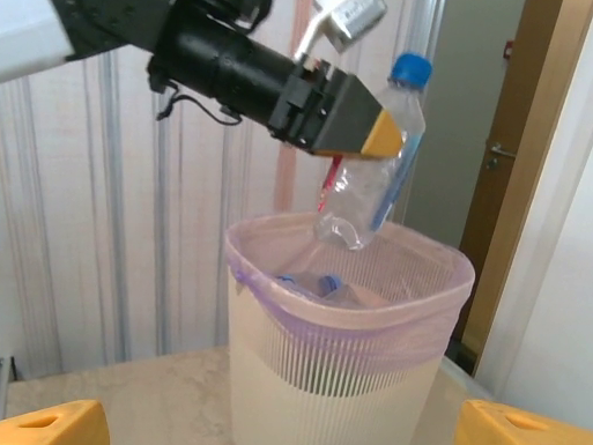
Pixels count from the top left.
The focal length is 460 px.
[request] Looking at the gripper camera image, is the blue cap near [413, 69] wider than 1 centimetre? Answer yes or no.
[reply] Yes
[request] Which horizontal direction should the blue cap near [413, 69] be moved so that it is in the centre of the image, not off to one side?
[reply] Left
